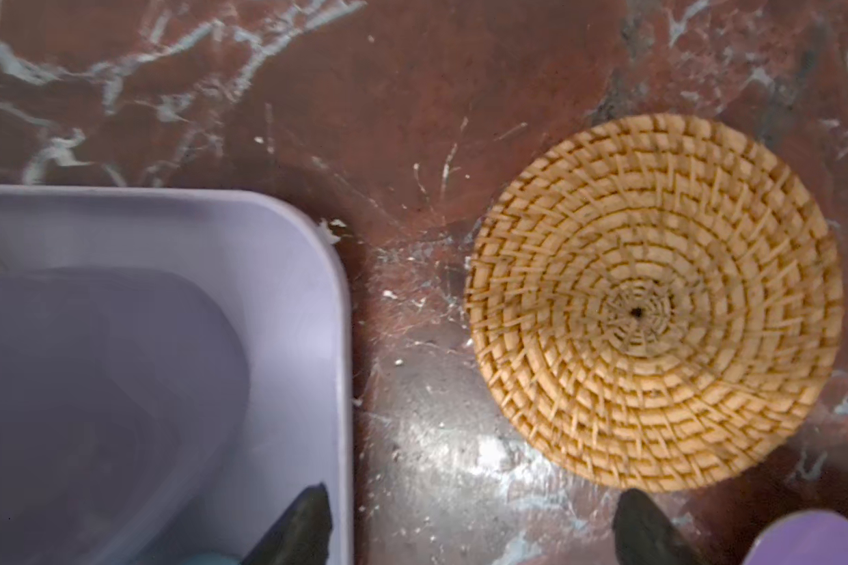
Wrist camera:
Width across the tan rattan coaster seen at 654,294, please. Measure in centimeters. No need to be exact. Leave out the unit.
11

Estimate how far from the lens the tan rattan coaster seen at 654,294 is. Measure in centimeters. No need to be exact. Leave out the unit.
14

